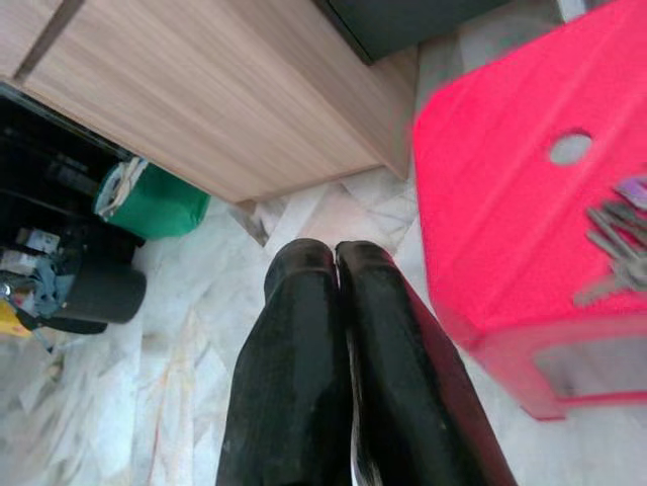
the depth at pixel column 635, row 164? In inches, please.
11.1 inches
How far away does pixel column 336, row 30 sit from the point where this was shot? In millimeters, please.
818 millimeters
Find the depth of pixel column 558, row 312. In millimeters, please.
277 millimeters
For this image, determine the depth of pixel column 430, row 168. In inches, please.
15.6 inches
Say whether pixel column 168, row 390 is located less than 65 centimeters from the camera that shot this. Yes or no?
no
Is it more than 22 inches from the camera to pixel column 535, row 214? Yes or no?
no
